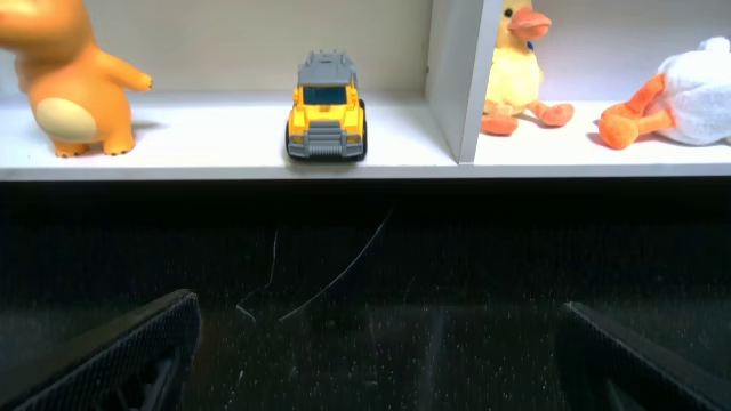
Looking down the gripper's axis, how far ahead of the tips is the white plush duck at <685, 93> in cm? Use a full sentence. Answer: To be level with the white plush duck at <685, 93>, the gripper must still advance 25.3 centimeters.
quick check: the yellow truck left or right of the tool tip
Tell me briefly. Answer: The yellow truck lies to the gripper's left.
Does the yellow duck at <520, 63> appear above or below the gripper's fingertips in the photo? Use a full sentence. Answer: In the photo, the yellow duck at <520, 63> is above the gripper's fingertips.
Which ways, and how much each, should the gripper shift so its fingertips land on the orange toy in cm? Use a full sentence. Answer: From the current fingertip position, the orange toy is reached by moving 22.4 centimeters left, 4.1 centimeters up and 19.9 centimeters forward.
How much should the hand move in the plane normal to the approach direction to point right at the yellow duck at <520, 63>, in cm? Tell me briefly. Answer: Go 13.0 centimeters right and 4.1 centimeters up.
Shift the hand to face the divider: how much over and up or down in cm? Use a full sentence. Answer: Before approaching the divider, the arm must first move 6.4 centimeters right and 3.4 centimeters up.
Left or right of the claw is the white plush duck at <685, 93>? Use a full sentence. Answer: To line up with the white plush duck at <685, 93>, the gripper must shift right.
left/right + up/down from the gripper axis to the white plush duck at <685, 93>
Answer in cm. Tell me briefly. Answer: Go 25.0 centimeters right and 2.4 centimeters up.
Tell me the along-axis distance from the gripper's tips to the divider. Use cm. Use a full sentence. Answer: The axial distance from the jaws to the divider is 23.8 centimeters.
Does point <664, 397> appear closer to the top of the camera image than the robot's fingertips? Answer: No.
